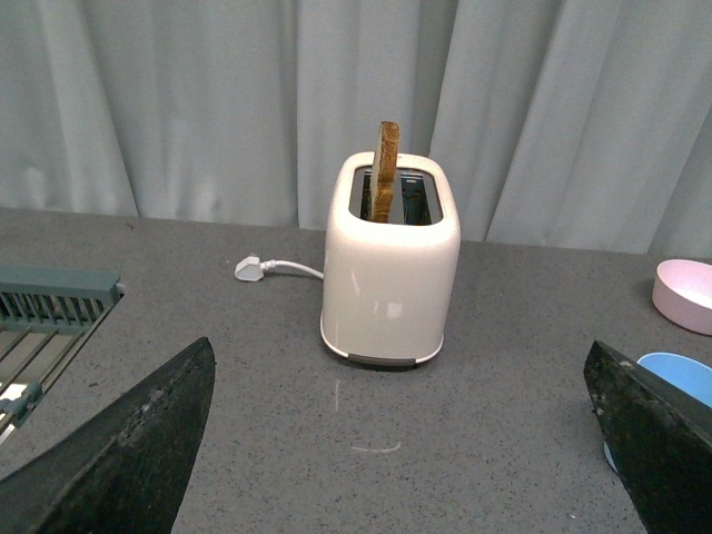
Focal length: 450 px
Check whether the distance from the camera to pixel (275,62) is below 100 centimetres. yes
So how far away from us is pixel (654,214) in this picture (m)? 0.688 metres
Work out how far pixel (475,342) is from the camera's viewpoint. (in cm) 52.7 centimetres
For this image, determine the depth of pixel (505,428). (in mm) 426 millimetres
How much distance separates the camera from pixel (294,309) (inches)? 22.0 inches
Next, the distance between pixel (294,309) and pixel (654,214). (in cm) 57.7 centimetres
